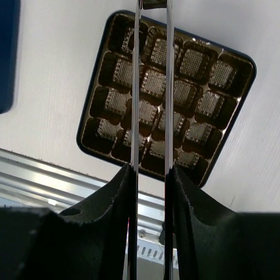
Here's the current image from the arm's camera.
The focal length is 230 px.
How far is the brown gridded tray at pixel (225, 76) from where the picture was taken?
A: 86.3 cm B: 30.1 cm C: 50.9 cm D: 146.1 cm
B
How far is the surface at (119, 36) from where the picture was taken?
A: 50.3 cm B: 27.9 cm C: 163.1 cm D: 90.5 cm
B
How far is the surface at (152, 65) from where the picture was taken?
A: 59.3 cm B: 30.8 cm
B
